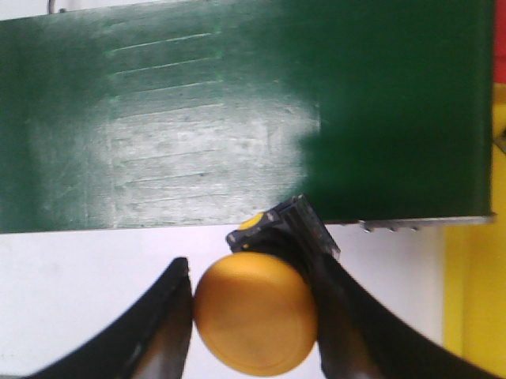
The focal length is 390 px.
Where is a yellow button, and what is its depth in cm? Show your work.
Location: (255, 311)
Endpoints: (194, 313), (316, 313)
Size in pixels = 316 - 194 = 122 px
Real size ~ 3.3 cm
Depth = focal length * real size / size in pixels = 390 * 3.3 / 122 = 10.5 cm
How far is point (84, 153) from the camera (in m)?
0.269
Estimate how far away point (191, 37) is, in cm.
25.1
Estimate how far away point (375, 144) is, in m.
0.240
